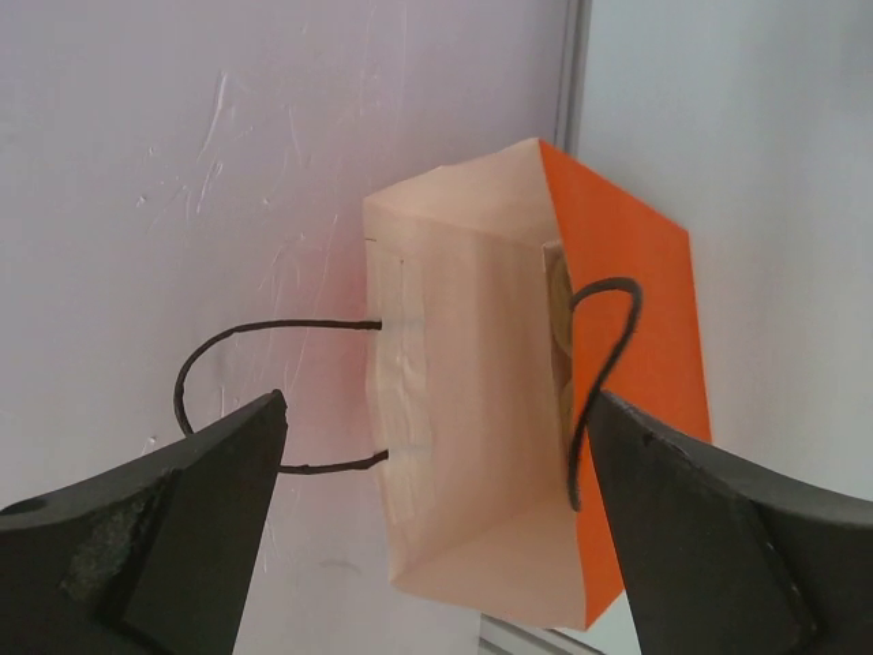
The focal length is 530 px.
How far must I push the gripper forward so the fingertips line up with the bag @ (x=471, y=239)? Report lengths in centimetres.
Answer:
19.0 centimetres.
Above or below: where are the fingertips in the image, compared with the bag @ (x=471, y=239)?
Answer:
Below.
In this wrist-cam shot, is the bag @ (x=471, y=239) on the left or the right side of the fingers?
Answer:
Right.
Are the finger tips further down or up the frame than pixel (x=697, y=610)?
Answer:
Up.
